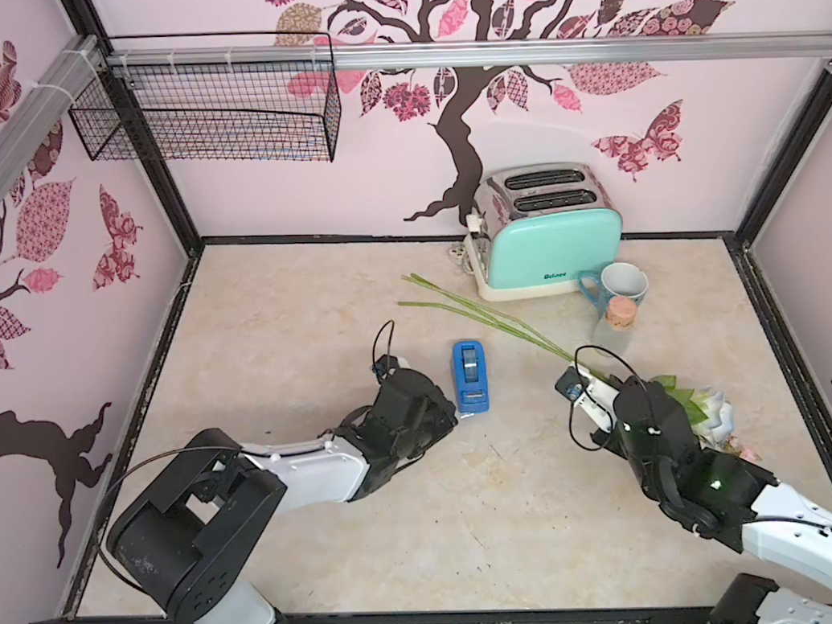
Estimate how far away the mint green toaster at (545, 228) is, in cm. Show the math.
Actual span ≈ 24.5 cm
Opposite edges: (545, 162), (545, 295)
Apparent span = 295 - 162 = 133 px
Focal length ≈ 580 px
Depth = focal length · actual span / apparent span = 580 · 24.5 / 133 = 106.8 cm
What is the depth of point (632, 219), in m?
1.212
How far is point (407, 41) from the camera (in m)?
0.950
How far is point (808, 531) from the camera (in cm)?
51.7
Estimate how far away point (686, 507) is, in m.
0.582
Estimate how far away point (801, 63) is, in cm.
100.3
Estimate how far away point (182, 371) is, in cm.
102.9
